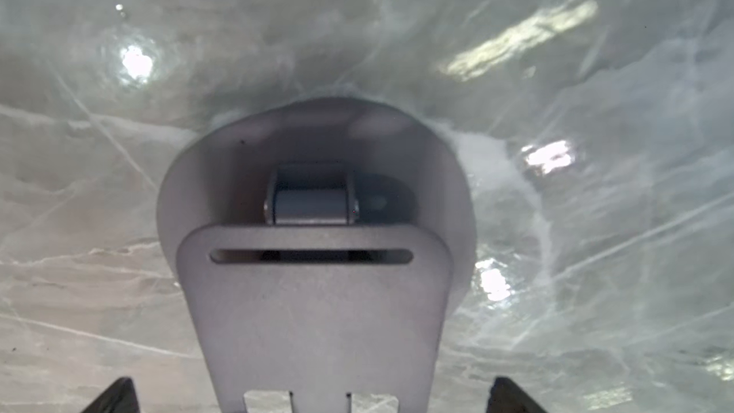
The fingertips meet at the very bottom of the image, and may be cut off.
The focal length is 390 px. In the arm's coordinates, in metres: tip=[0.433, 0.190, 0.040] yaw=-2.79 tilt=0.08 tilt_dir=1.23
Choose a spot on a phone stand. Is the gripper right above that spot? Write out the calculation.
Phone stand: pixel (312, 319)
Spot straight below the gripper: (317, 365)
Gap right in the picture ≈ -0.001 m
Gap up in the picture ≈ 0.017 m
Picture right, in the arm's axes = (cos(yaw), sin(yaw)) = (cos(-2.79), sin(-2.79)) = (-0.939, -0.344)
Picture up, in the arm's axes = (-sin(yaw), cos(yaw)) = (0.344, -0.939)
Move = gap right * picture right + gap up * picture up = -0.001 * (-0.939, -0.344) + 0.017 * (0.344, -0.939) = (0.007, -0.016) m
New position = tip + move = (0.433, 0.190) + (0.007, -0.016) = (0.440, 0.174) m
Length of the move = sqrt(0.007^2 + (-0.016)^2) = 0.017 m
Lined up (within 0.02 m)? 0.017 < 0.02, so yes
